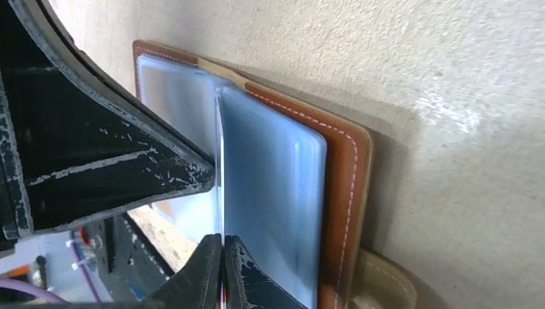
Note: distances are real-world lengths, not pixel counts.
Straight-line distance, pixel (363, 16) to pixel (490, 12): 3.3 cm.
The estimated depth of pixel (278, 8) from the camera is 14.2 cm.
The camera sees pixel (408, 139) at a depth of 11.8 cm.
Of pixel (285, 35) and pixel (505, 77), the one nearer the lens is pixel (505, 77).
